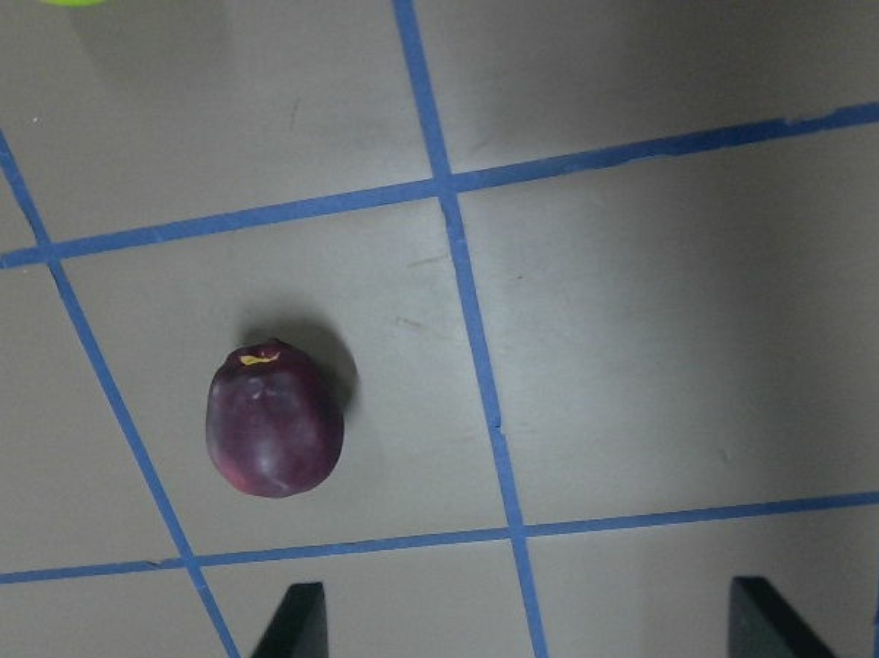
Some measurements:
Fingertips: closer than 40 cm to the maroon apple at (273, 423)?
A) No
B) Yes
B
